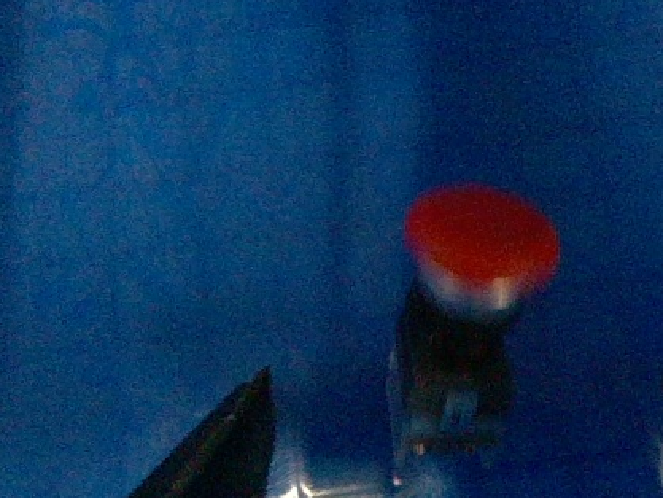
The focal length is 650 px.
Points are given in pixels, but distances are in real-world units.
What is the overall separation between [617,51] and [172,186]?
7.19 inches

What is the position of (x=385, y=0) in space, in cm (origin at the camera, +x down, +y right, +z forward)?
(-10.3, 2.3, 26.9)

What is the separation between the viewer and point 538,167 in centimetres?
24.7

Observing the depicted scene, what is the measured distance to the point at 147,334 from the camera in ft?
0.771

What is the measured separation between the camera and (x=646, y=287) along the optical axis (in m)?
0.222

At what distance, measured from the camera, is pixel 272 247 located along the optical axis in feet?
0.790

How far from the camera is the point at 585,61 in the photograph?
0.252 m

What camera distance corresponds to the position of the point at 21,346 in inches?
9.37

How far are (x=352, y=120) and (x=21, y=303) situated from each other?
0.137 m

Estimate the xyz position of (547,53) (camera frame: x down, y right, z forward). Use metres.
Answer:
(-0.080, 0.088, 0.256)

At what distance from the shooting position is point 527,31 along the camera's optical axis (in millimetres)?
260

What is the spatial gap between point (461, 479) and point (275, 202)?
0.119 metres

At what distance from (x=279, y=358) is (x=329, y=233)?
49mm

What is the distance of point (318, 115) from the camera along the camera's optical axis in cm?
25.6

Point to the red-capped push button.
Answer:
(480, 250)
